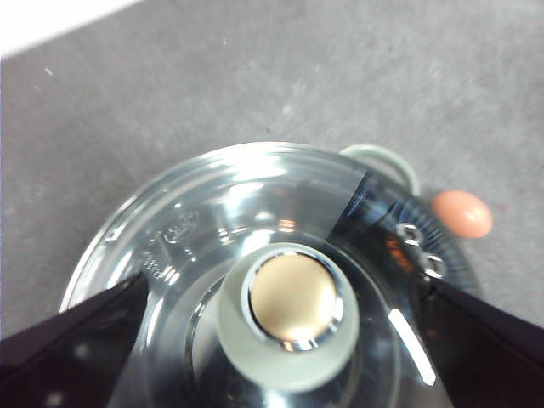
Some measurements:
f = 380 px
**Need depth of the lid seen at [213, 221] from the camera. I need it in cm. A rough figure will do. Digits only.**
28

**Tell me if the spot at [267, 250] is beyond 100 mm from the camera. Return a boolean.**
true

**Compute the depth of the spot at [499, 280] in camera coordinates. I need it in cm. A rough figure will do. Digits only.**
39

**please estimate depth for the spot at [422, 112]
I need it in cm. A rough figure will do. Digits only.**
49

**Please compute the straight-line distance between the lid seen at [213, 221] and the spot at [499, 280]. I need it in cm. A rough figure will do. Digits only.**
30

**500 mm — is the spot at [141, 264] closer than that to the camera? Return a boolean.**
true

